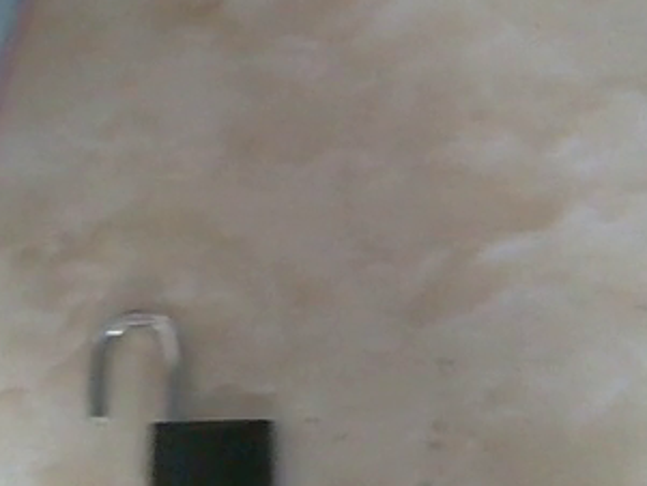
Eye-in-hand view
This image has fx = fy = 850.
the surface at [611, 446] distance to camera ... 0.214 metres
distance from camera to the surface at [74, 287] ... 0.240 metres
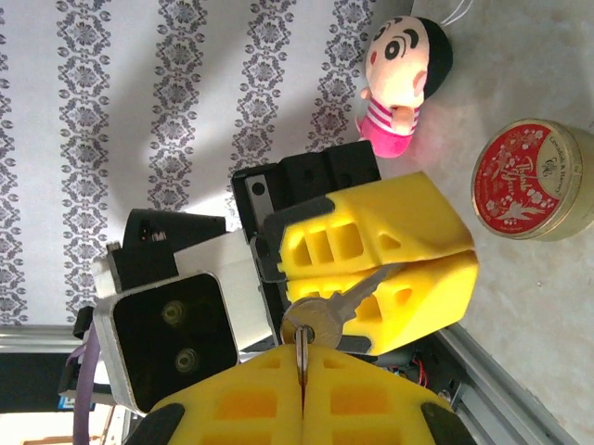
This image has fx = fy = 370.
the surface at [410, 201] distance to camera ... 0.103 metres
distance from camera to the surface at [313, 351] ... 0.085 metres
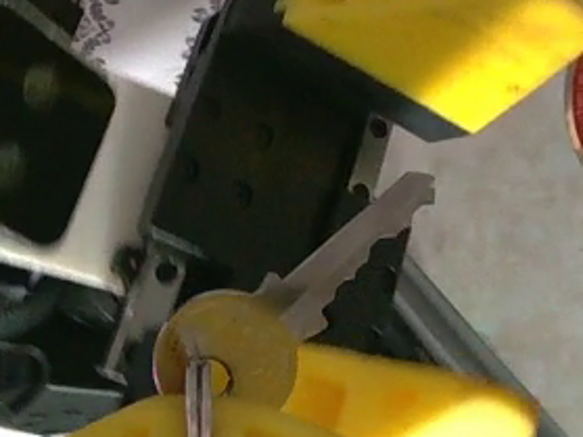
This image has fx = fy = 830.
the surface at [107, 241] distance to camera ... 0.190 metres
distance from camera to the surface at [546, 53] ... 0.163 metres
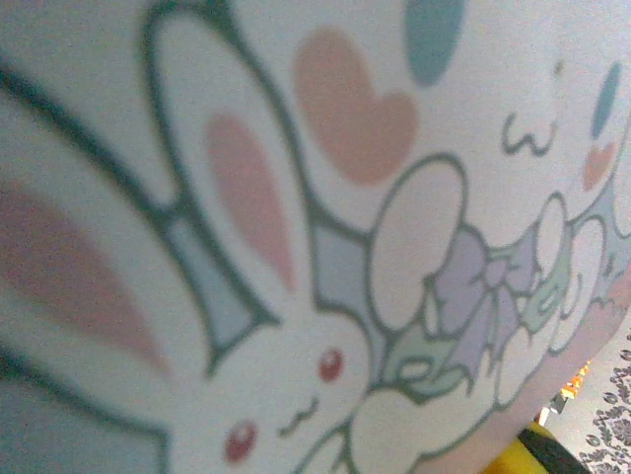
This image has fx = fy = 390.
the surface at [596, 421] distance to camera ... 0.502 metres
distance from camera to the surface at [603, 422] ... 0.498 metres
